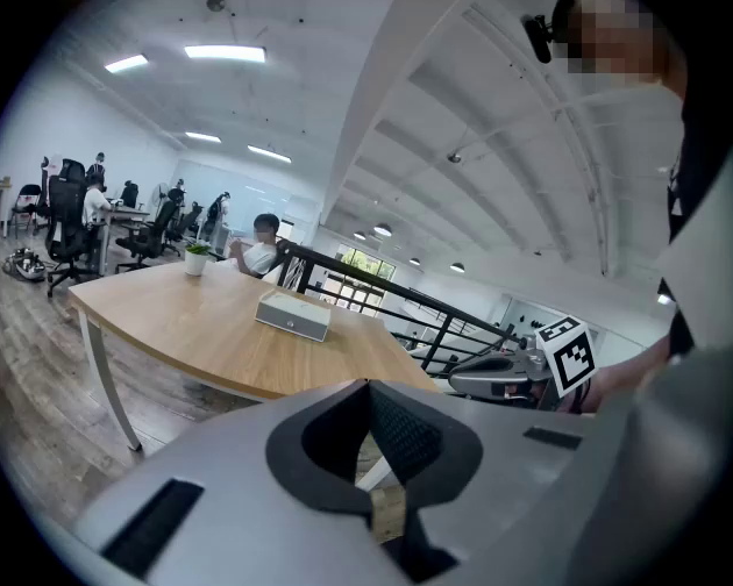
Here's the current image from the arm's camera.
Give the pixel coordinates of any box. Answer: (292, 314)
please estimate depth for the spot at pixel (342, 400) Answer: That's 8.6 cm.
